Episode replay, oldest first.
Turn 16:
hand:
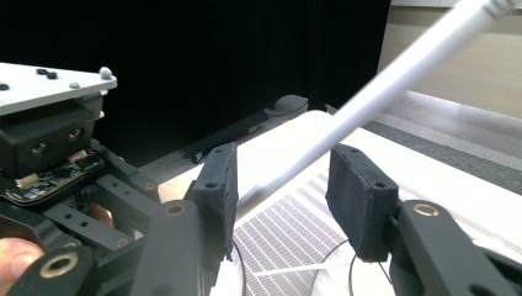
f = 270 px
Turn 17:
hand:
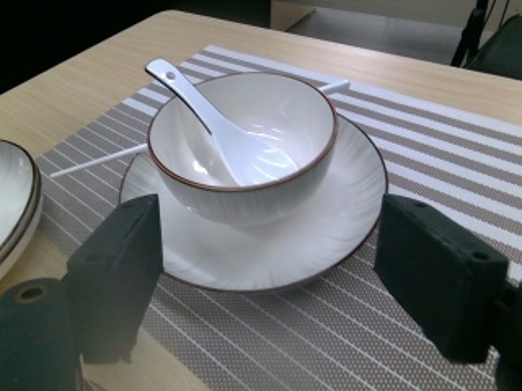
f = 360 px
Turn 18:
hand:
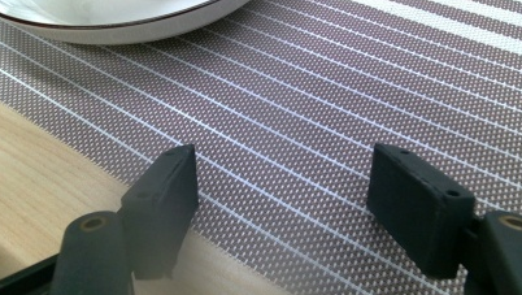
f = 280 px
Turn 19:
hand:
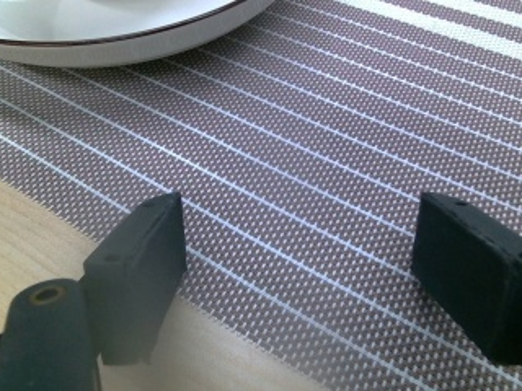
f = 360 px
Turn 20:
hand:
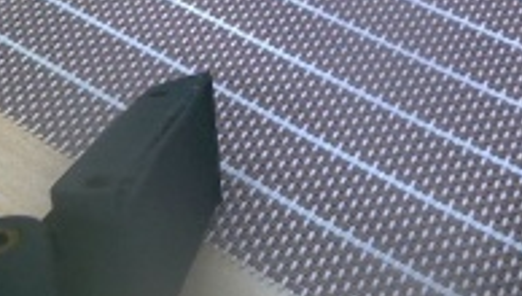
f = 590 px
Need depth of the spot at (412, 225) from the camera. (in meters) 0.10 metres.
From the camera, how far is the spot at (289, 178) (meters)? 0.11 metres.
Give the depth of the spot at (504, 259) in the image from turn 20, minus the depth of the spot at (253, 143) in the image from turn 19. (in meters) -0.03 metres.
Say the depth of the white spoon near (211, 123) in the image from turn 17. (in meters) 0.24 metres.
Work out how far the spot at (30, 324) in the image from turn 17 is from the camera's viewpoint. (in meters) 0.04 metres.
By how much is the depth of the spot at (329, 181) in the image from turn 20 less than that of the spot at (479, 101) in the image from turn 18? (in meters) 0.02 metres.
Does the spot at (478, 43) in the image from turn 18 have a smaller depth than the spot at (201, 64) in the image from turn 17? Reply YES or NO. YES.
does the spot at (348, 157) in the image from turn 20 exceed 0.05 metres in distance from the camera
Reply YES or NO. YES.
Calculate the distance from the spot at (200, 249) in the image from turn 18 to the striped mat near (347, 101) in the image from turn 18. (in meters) 0.09 metres.
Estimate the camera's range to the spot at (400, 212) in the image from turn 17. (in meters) 0.08 metres.
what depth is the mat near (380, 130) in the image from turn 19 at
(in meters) 0.13 metres.
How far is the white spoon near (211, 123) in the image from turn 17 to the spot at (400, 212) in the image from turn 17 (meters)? 0.18 metres.
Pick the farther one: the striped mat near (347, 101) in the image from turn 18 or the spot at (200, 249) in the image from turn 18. The striped mat near (347, 101) in the image from turn 18.
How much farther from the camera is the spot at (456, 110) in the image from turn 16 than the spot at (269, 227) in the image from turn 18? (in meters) 1.64 metres.
